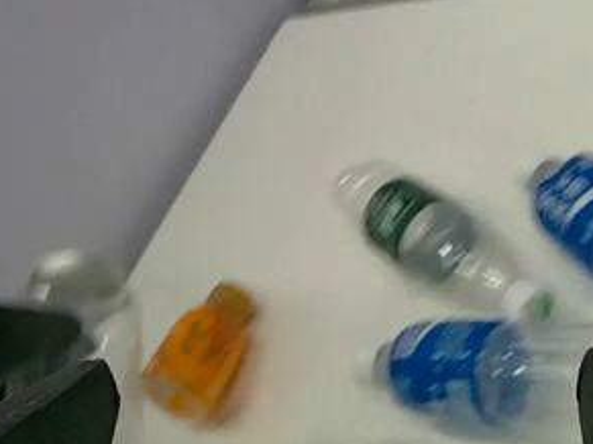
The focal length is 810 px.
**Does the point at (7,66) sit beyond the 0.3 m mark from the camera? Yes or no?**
yes

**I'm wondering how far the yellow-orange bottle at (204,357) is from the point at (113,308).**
0.172 m

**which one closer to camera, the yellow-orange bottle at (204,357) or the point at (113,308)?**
the point at (113,308)

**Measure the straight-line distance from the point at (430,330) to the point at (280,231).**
0.299 m

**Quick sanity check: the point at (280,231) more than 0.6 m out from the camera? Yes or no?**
yes

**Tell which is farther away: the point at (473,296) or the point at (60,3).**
the point at (60,3)

